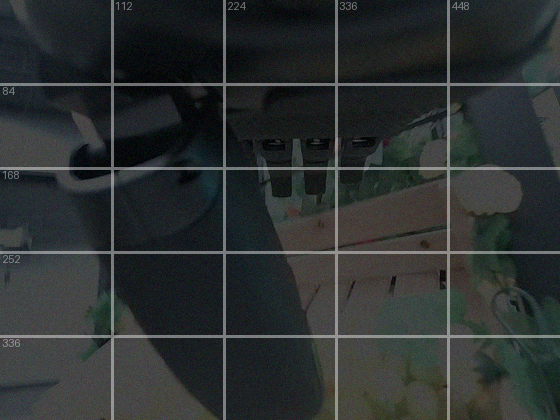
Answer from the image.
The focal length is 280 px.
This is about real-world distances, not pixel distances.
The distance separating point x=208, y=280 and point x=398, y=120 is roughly 2.2 in.
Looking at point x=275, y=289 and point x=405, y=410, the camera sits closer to point x=275, y=289.
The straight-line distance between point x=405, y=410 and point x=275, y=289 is 4.8 in.
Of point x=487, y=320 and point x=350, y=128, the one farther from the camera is point x=487, y=320.
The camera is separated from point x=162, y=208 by 1.9 in.
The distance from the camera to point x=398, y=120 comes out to 2.6 in.
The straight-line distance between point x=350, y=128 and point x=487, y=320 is 5.7 in.
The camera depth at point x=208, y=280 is 2.4 in.
